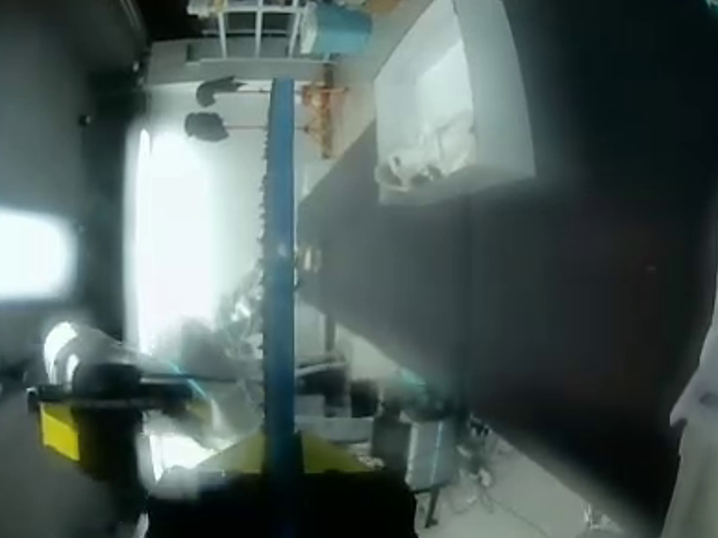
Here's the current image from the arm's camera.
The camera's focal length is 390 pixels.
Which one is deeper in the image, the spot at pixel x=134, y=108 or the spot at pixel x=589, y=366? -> the spot at pixel x=134, y=108
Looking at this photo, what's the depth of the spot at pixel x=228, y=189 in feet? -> 15 ft
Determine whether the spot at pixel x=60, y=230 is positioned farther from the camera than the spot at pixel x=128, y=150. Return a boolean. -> false
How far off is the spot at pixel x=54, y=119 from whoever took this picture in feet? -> 10 ft
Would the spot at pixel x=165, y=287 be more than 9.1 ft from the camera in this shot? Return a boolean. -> true
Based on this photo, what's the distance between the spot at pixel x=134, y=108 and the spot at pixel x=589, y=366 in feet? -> 18 ft
